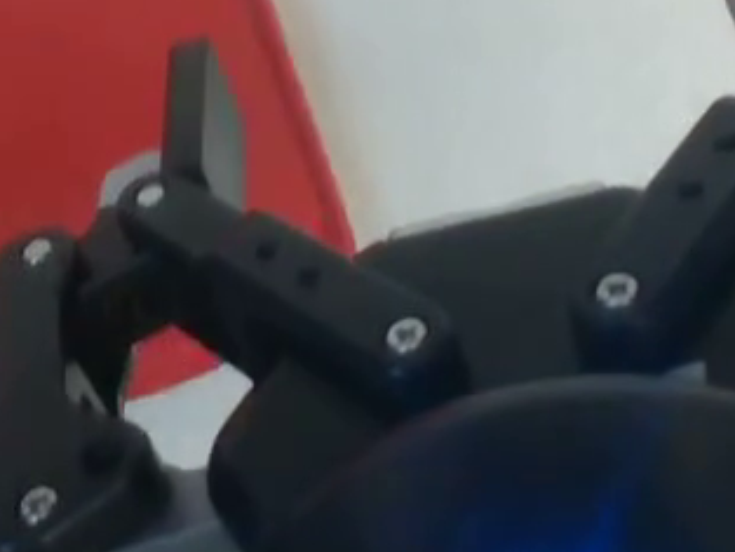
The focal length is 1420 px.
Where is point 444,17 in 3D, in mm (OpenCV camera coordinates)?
(28, -93, 510)

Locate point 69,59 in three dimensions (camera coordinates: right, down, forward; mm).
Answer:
(-108, -78, 508)

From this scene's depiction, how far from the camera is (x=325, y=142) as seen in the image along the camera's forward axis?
1.797 ft

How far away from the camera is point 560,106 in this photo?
54.3 cm

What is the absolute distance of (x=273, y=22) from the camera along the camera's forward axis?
493 mm

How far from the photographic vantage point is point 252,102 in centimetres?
52.7

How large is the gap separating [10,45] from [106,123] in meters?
0.05

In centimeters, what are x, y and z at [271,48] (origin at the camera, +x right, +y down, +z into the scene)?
(-3.4, -8.2, 50.7)

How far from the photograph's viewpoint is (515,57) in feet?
1.72

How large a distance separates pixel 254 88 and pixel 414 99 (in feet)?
0.20

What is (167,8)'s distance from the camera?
0.50 m

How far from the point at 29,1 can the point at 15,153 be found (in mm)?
71

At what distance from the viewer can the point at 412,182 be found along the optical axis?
565 mm

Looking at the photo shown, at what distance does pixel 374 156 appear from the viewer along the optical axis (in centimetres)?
55.4

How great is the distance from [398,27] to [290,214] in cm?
9.6

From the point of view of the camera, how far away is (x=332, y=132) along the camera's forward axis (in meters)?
0.54

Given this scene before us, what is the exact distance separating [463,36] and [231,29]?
0.276 ft
